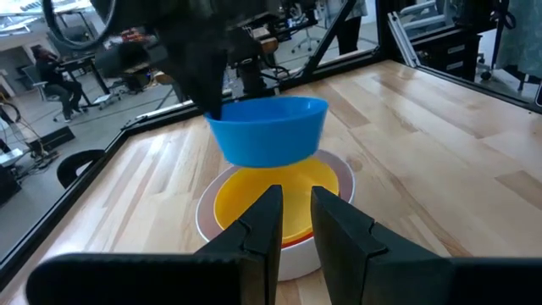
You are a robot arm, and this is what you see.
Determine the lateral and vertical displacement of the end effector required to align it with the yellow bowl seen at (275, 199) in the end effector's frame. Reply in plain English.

Aligning the claw with the yellow bowl seen at (275, 199) in the end effector's frame takes 9 millimeters to the left and 11 millimeters up.

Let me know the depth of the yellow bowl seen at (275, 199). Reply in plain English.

Looking through the camera, the yellow bowl seen at (275, 199) is about 91 millimeters away.

